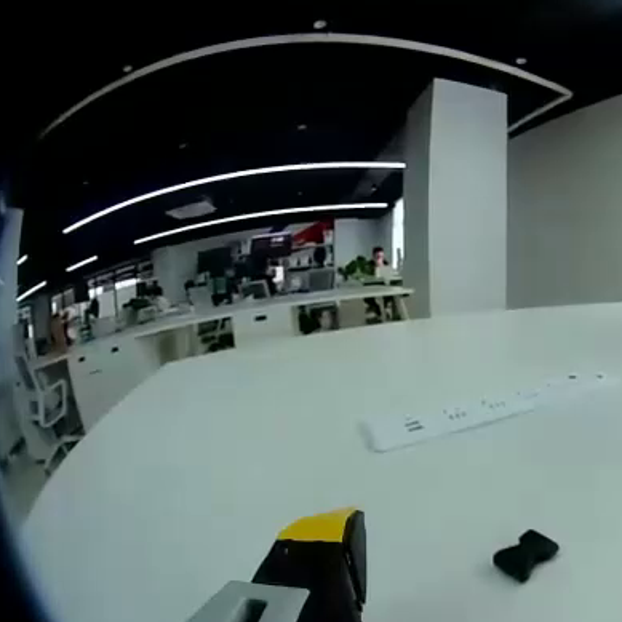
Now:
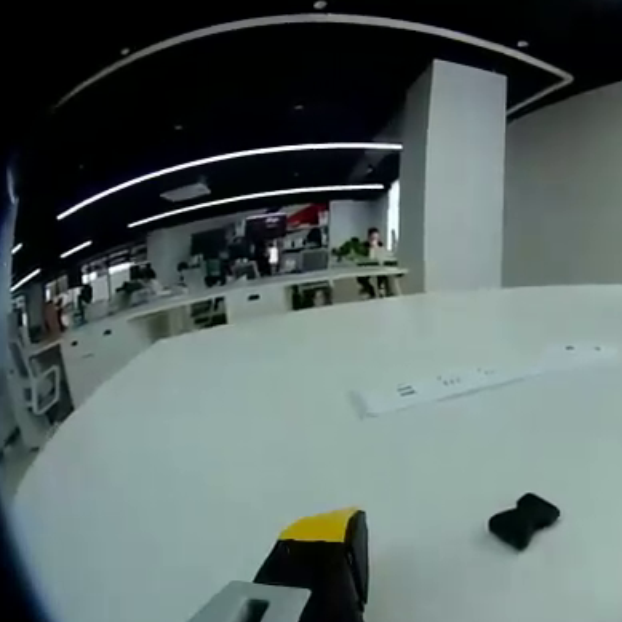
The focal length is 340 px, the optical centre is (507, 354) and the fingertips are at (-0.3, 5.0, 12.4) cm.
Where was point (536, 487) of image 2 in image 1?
[538, 524]
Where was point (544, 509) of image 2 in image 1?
[545, 544]
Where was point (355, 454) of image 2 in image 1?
[365, 489]
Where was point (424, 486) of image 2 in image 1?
[431, 522]
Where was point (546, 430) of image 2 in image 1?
[548, 465]
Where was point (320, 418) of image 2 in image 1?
[330, 451]
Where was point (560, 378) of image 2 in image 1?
[562, 409]
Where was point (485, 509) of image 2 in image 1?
[488, 546]
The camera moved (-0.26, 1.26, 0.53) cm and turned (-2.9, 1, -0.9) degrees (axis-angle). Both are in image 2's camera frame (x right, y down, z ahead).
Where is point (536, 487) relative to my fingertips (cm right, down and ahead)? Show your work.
Match in image 1: (538, 524)
Lens distortion: too large to triangulate
Depth ≈ 16.7 cm
Right of the camera ≈ 1.5 cm
Down from the camera ≈ 6.9 cm
From the fingertips = (right, down, depth) − fingertips = (1.5, 6.9, 16.7) − (-0.3, 5.0, 12.4) = (1.8, 1.9, 4.3) cm
If I closed now, would that point be between the fingertips? no
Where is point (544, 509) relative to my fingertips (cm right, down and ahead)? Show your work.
Match in image 1: (545, 544)
Lens distortion: too large to triangulate
Depth ≈ 14.1 cm
Right of the camera ≈ 1.7 cm
Down from the camera ≈ 7.0 cm
From the fingertips = (right, down, depth) − fingertips = (1.7, 7.0, 14.1) − (-0.3, 5.0, 12.4) = (2.0, 2.0, 1.7) cm
If I closed now, would that point be between the fingertips? no
